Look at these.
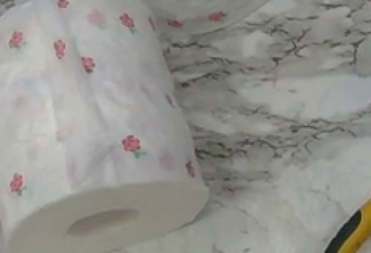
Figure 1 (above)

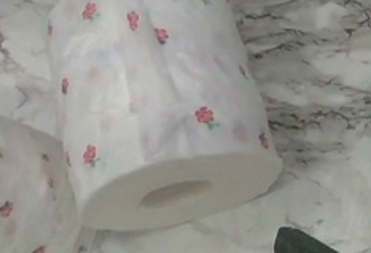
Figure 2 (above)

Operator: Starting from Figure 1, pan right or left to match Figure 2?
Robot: left
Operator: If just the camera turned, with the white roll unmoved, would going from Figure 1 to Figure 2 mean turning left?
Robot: yes
